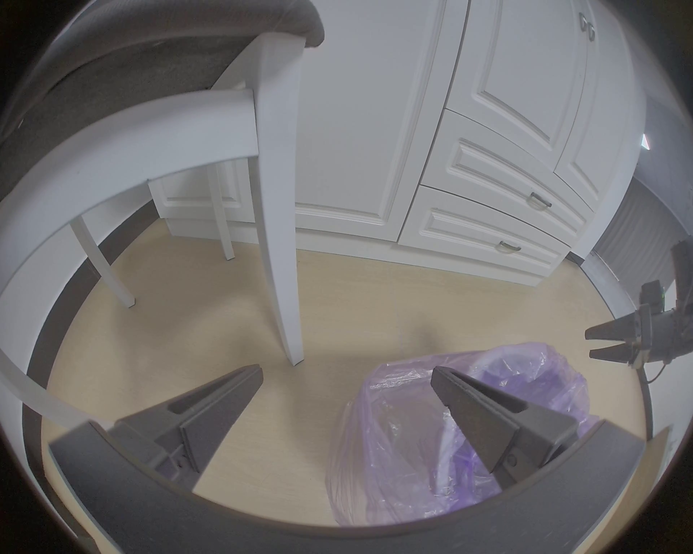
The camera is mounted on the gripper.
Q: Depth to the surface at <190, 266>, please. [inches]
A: 17.9 in
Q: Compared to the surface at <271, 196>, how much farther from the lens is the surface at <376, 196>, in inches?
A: 12.6 in
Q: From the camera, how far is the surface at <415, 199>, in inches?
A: 16.9 in
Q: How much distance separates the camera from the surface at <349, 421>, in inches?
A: 11.0 in
